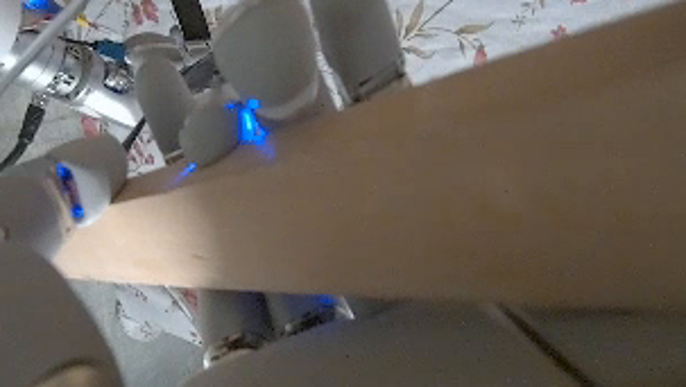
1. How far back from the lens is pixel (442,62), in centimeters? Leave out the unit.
58.7
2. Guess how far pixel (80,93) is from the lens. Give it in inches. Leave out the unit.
15.9
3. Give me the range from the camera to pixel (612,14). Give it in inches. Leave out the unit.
20.2
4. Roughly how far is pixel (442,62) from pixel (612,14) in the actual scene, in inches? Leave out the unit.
6.1
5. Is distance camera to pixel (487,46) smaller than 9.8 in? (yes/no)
No.
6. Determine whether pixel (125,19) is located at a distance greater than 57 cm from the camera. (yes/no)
Yes.
